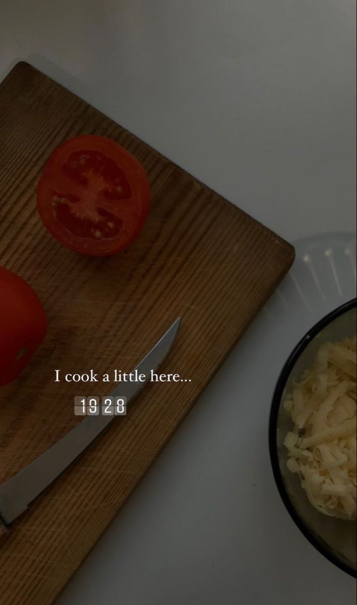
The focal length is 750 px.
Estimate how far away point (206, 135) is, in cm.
48.5
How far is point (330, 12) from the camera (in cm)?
49.8
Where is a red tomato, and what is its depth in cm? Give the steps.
Location: (93, 196)
Opposite edges: (75, 136), (112, 253)
Span in pixels = sqrt((112 - 75)**2 + (253 - 136)**2) = 123 px
True span ~ 6.9 cm
Distance from the camera = focal length * true span / span in pixels = 750 * 6.9 / 123 = 42.1 cm
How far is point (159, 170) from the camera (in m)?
0.455
